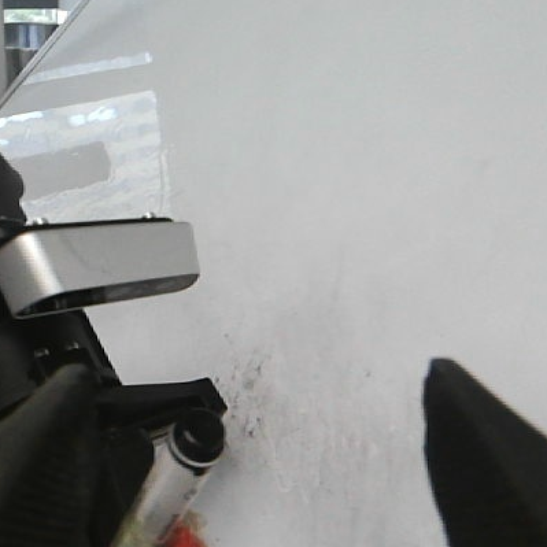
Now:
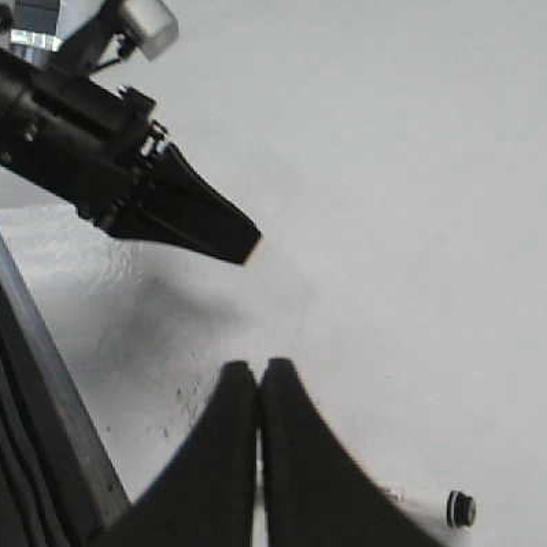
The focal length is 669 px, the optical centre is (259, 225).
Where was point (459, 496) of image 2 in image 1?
hidden
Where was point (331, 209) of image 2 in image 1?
[355, 152]
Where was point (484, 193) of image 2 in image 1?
[529, 108]
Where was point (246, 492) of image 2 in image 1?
on the gripper
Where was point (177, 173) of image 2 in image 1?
moved
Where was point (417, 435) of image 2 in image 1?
hidden
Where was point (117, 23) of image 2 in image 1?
moved
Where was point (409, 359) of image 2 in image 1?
[464, 315]
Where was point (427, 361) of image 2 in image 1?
[484, 314]
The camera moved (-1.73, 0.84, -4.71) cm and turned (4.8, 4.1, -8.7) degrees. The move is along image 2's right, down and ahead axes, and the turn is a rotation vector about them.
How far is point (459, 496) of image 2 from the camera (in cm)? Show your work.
Same point in image 1: hidden, so can't triangulate
Depth ≈ 29.2 cm
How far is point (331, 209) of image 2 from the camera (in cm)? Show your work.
Same point in image 1: (355, 152)
Lens distortion: small
Corrected for the turn = (355, 152) rotated by (-4.8, -4.1, 8.7) degrees = (312, 220)
Disparity in x = 312 - 331 = -19 px
Pixels from centre = 312 - 259 = 53 px
Depth = (focal length * move right - pixels from centre * move ahead) / disparity = (669 * (-1.73) - 53 * (-4.71)) / (-19) = (-1157.37 - (-249.63)) / (-19) = -907.74 / (-19) = 47.8 cm
